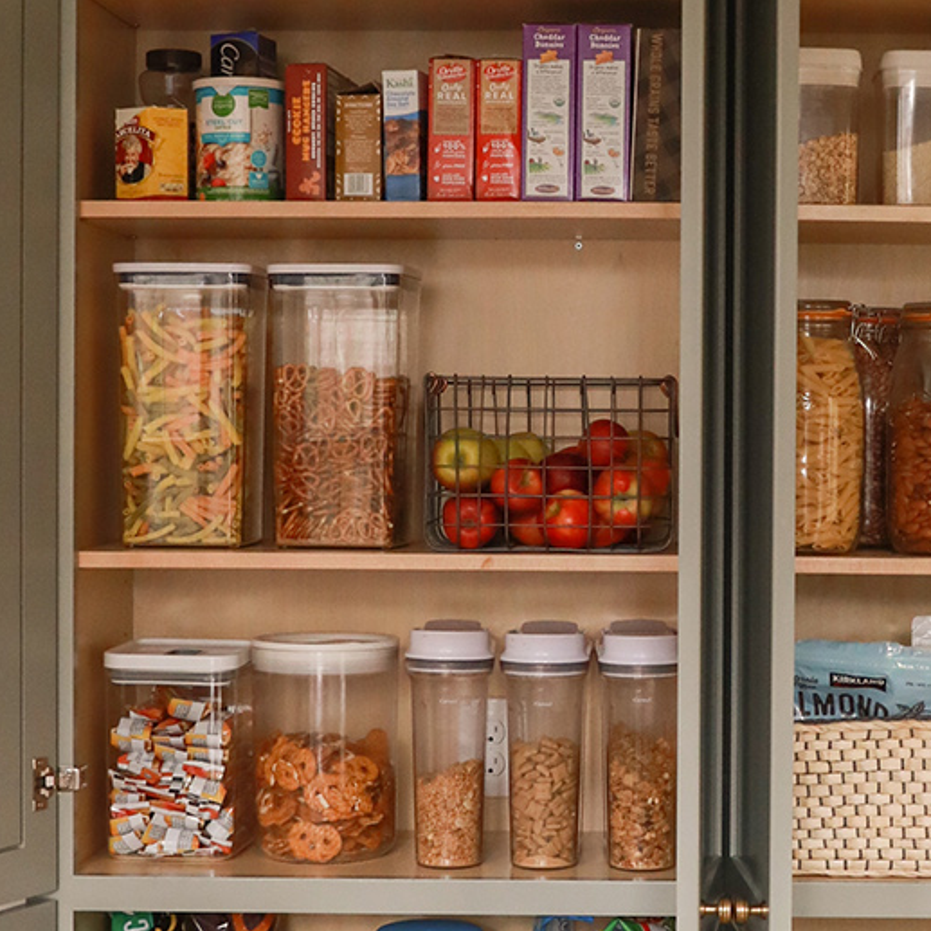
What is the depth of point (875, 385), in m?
2.41
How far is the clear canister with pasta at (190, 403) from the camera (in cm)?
234.8
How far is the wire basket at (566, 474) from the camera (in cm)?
252.5
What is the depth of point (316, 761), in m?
2.42
